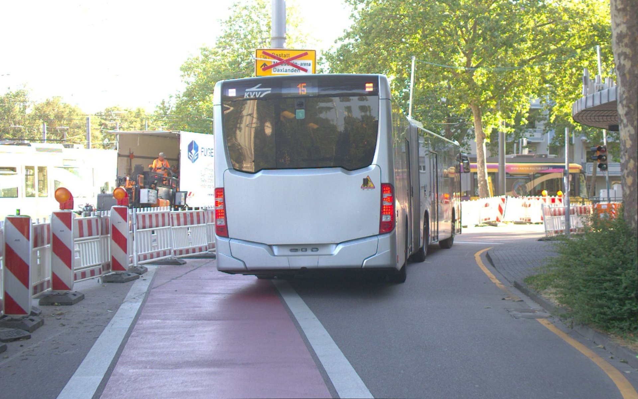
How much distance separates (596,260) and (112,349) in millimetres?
4965

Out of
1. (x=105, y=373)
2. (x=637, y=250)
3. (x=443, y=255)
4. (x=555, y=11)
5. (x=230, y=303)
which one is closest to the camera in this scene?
(x=105, y=373)

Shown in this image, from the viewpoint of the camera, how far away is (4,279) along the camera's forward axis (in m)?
11.7

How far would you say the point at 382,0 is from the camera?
48822 mm

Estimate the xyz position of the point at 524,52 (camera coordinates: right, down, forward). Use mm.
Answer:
(8245, -5638, 45283)

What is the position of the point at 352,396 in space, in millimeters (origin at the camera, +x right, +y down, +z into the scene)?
(266, 1483, 8457)

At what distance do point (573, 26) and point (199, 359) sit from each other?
4028cm

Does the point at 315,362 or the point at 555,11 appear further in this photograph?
the point at 555,11

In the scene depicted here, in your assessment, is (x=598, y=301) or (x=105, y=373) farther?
(x=598, y=301)

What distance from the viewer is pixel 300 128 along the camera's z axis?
15.1 metres

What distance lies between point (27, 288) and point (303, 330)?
2.91 meters

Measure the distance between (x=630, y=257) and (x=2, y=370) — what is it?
6301 millimetres

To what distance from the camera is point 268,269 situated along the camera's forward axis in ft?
49.6

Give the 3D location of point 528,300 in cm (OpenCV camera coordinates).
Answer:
(293, 145, 1575)

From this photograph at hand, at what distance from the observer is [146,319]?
42.8 ft

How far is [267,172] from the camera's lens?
1512cm

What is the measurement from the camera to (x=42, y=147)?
151 ft

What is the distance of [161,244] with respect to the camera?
20.8 meters

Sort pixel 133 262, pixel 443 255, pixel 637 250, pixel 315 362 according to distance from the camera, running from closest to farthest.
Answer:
pixel 315 362 → pixel 637 250 → pixel 133 262 → pixel 443 255

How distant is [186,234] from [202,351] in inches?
472

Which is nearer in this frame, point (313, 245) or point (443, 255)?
point (313, 245)

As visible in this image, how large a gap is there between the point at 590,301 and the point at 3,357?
18.6ft

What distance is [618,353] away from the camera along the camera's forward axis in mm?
10671
